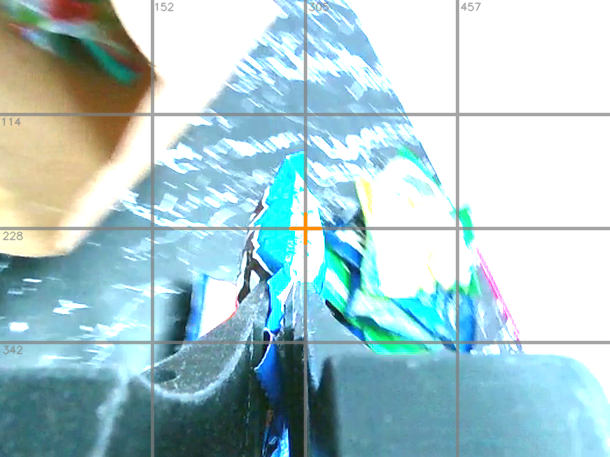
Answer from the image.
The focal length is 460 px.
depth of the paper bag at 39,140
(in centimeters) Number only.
33.8
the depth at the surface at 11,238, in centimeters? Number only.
26.2
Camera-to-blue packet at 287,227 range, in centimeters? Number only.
16.4
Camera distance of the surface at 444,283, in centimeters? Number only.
51.7
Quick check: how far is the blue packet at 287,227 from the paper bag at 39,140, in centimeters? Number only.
26.6
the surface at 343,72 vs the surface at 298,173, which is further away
surface at 343,72
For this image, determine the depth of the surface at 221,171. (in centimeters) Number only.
46.8
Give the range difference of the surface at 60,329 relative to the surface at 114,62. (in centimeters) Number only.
-9.9
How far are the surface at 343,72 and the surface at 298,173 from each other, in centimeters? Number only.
54.0
